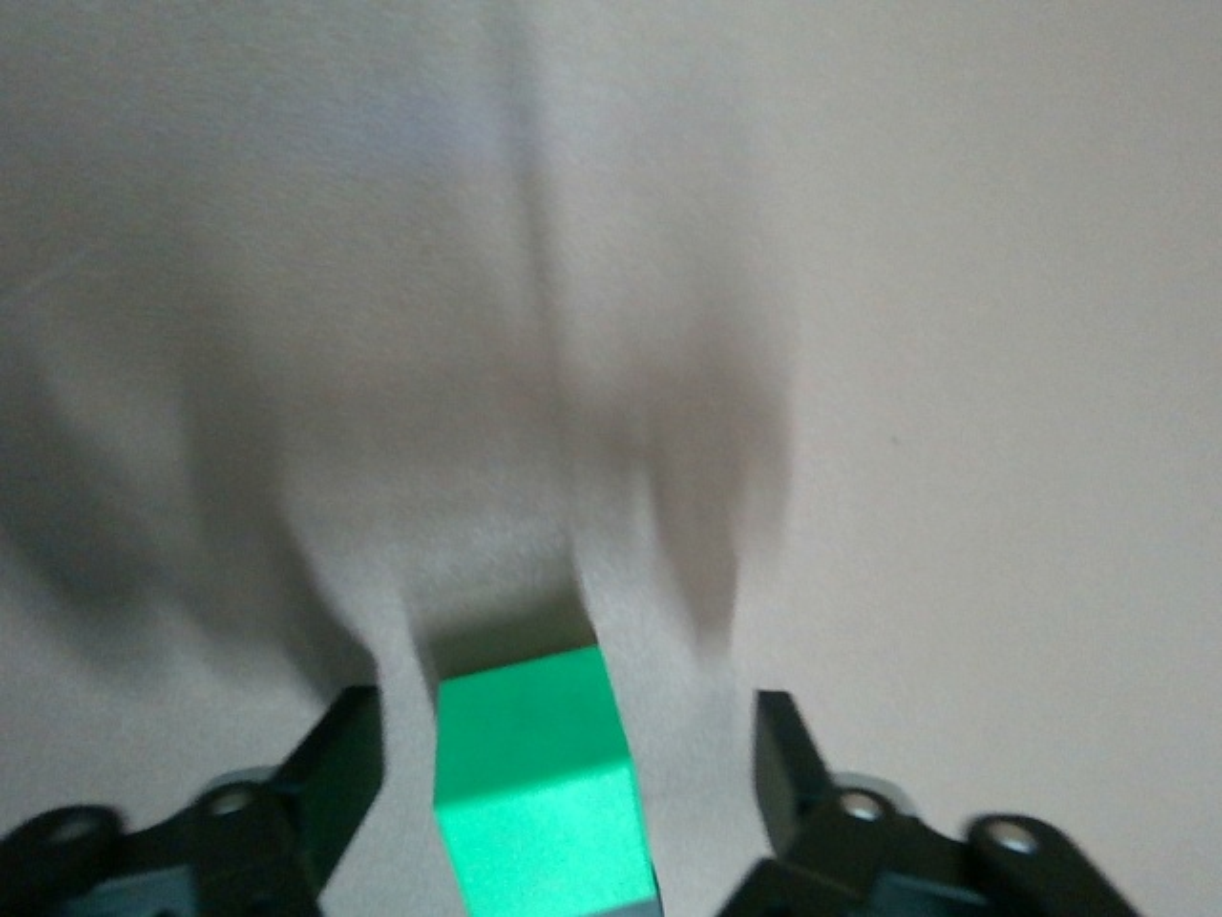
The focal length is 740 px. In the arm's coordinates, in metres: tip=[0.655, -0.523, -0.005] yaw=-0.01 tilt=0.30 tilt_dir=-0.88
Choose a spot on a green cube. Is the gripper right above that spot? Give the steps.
Green cube: pixel (537, 784)
Going straight down, the gripper lands at: (570, 746)
Error right in the image ≈ -0.010 m
Error up in the image ≈ 0.021 m, after correcting for the viewing angle (in raw pixels, the point is below the landing spot)
Image right, in the arm's axes = (cos(yaw), sin(yaw)) = (cos(-0.01), sin(-0.01)) = (1.000, -0.010)
Image up, in the arm's axes = (-sin(yaw), cos(yaw)) = (0.010, 1.000)
Move = error right × image right + error up × image up = -0.010 × (1.000, -0.010) + 0.021 × (0.010, 1.000) = (-0.010, 0.021) m
New position = tip + move = (0.655, -0.523) + (-0.010, 0.021) = (0.645, -0.502) m
Length of the move = √((-0.010)² + 0.021²) = 0.023 m
Lined up (within 0.02 m)? 0.023 ≥ 0.02, so no
